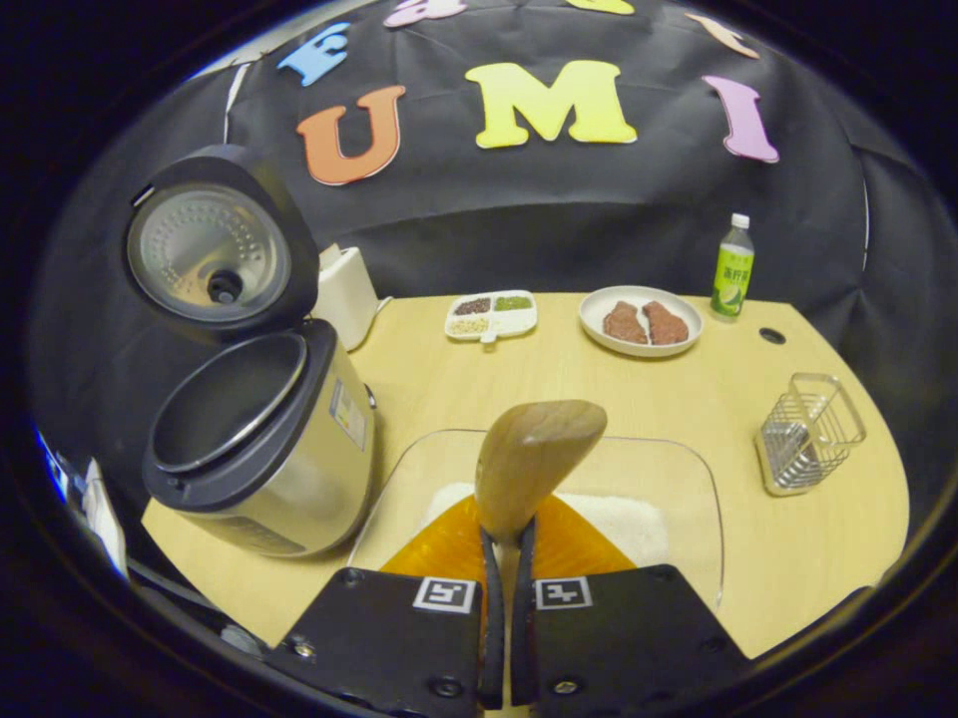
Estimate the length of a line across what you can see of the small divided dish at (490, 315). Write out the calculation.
Real size ≈ 16.4 cm
Edges: (445, 322), (537, 312)
Apparent size = √((537 - 445)² + (322 - 312)²) = 93 px
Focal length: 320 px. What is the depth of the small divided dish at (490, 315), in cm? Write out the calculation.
Distance = focal length · real size / apparent size = 320 · 16.4 / 93 = 56.4 cm
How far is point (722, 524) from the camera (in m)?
0.199
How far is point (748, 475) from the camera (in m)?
0.233
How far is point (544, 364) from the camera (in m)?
0.446
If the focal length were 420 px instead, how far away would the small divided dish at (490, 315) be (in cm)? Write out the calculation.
Distance = focal length · real size / apparent size = 420 · 16.4 / 93 = 74.1 cm
